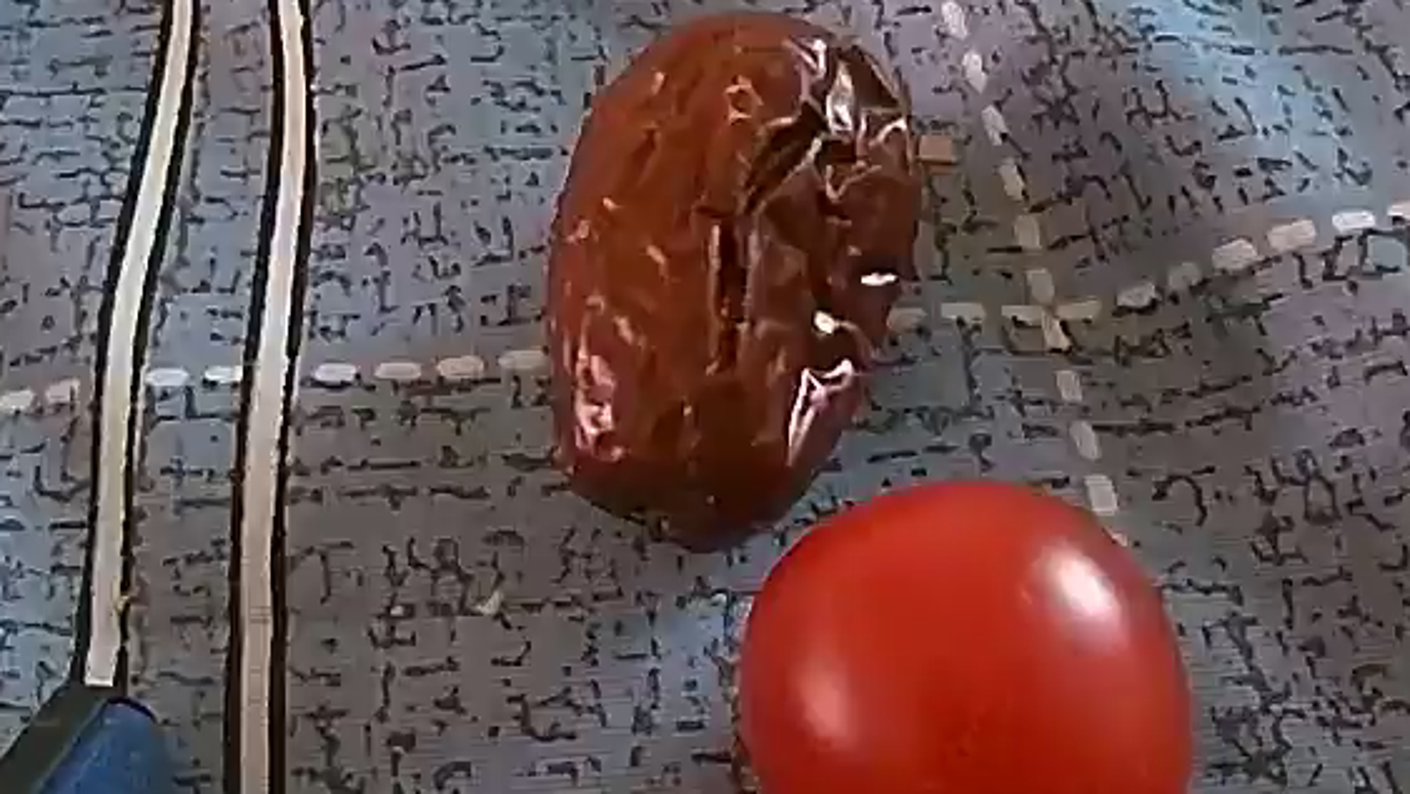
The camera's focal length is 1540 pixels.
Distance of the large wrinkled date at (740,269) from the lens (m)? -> Approximately 0.114 meters.
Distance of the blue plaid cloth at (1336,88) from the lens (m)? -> Approximately 0.133 meters.
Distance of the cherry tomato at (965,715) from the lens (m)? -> Approximately 0.091 meters.
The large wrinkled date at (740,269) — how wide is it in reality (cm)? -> Approximately 2.8 centimeters.
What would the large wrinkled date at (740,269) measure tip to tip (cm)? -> Approximately 4.2 centimeters.
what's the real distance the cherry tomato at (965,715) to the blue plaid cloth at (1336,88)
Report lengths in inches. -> Approximately 2.8 inches.
